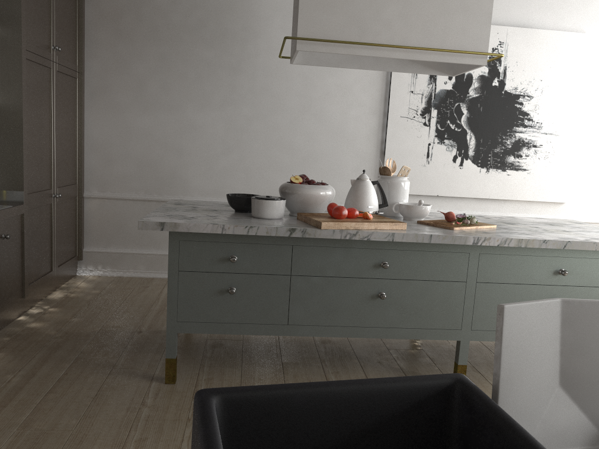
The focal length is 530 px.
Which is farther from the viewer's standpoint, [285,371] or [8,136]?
[8,136]

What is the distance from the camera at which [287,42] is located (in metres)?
3.90

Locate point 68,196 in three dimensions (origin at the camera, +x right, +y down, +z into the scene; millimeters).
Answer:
(-1607, -196, 3655)

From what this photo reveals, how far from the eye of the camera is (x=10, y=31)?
2.76m

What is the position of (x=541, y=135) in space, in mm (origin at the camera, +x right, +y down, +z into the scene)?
(1905, -698, 4138)

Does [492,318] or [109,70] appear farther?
[109,70]

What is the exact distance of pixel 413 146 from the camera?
4.06 m

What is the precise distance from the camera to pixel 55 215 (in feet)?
11.2

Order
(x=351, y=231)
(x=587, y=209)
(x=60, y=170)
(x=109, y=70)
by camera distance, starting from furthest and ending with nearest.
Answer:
(x=587, y=209) > (x=109, y=70) > (x=60, y=170) > (x=351, y=231)

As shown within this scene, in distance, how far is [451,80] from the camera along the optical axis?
4009 millimetres

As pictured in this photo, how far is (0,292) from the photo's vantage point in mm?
2688

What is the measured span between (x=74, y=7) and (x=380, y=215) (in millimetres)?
2600

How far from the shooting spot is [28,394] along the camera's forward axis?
6.93 ft

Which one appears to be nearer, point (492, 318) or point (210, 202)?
point (492, 318)

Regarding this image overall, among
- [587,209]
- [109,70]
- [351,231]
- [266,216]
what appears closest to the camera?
[351,231]

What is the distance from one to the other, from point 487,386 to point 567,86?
2.75 meters

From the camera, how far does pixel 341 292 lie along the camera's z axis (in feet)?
7.49

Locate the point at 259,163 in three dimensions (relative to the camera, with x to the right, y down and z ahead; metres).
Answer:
(-0.31, -0.46, 4.02)

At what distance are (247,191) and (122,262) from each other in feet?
3.61

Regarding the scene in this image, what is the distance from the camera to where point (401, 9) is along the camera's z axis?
2396 millimetres

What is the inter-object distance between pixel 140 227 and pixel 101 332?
104 centimetres

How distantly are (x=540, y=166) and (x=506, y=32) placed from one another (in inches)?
42.1

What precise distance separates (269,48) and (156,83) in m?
0.87
